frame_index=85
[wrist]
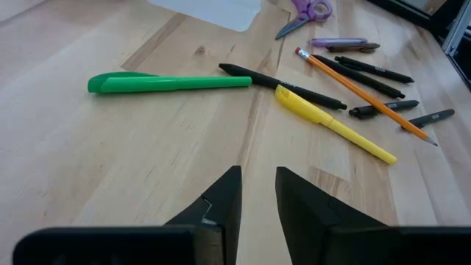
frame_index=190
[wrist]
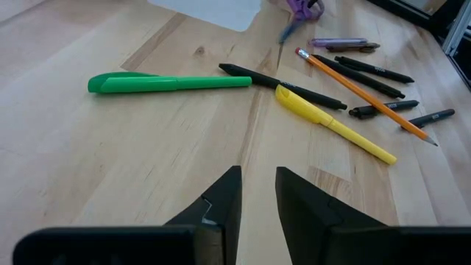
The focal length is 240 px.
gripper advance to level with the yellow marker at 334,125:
13 centimetres
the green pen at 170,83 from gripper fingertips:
13 centimetres
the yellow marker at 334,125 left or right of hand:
right
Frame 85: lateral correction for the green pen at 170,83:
left 7 centimetres
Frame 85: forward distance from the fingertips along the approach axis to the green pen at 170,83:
10 centimetres
